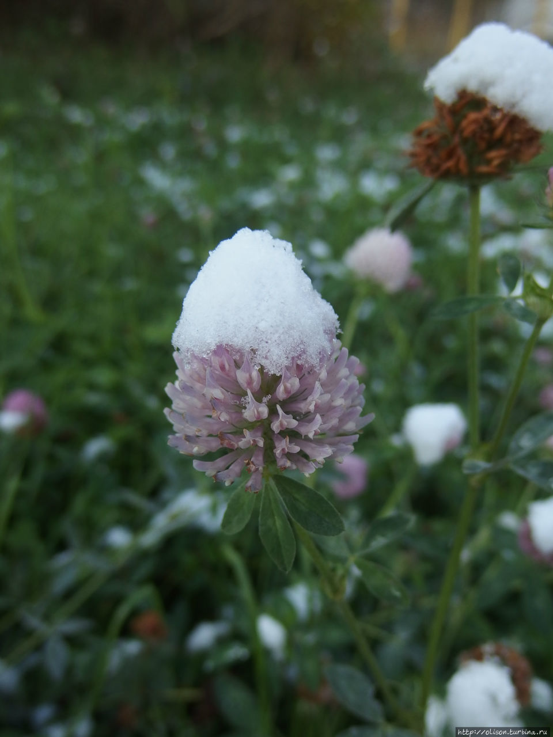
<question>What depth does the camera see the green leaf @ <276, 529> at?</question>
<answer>around 13.0 centimetres</answer>
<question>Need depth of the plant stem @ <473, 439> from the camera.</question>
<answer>around 16.6 centimetres</answer>
